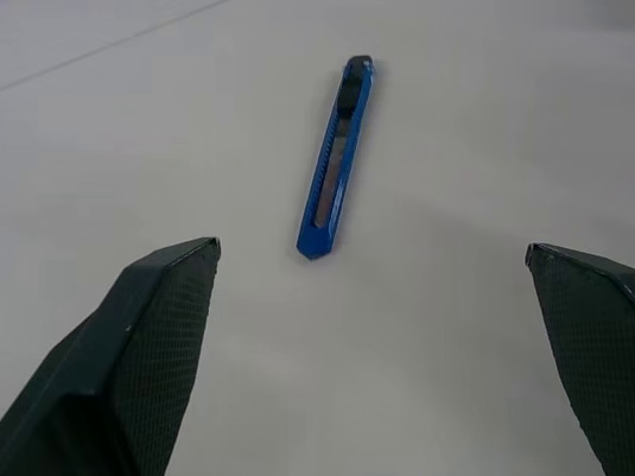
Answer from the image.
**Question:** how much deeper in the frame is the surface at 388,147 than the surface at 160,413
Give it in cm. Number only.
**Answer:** 13.9

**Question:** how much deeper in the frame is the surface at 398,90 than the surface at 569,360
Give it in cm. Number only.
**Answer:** 14.3

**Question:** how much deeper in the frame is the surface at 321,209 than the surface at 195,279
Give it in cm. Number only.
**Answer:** 10.1

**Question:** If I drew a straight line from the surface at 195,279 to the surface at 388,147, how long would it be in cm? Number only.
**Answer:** 14.2

